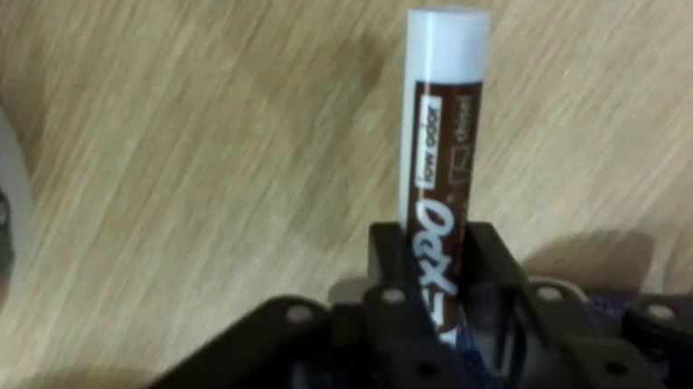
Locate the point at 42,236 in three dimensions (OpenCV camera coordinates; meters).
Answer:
(-0.093, 0.013, 0.198)

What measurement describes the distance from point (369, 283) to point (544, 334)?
55mm

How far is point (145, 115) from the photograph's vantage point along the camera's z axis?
7.19 inches

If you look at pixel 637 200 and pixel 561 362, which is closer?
pixel 561 362

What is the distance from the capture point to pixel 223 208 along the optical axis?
0.648 feet

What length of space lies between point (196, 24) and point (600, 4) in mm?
109

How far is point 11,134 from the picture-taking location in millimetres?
163

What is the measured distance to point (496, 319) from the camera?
0.137 m

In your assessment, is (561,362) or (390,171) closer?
(561,362)

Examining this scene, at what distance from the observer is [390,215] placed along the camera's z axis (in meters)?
0.204

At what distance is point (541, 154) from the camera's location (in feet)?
0.664

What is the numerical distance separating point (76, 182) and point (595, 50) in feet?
0.501

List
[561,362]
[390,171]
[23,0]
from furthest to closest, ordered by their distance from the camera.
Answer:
[390,171] → [23,0] → [561,362]

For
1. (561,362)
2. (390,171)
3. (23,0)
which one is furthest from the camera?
(390,171)

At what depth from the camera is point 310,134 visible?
0.621 ft

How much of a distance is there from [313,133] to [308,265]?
44 millimetres

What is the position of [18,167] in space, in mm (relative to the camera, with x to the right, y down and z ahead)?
(-82, -7, 162)

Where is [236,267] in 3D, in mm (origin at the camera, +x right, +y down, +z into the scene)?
(-35, 23, 207)

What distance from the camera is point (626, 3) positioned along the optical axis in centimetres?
18.4

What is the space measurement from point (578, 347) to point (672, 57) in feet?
0.398

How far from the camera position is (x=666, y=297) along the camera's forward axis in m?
0.127

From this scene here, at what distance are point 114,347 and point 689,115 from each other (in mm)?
194

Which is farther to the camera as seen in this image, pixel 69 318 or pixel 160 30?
pixel 69 318
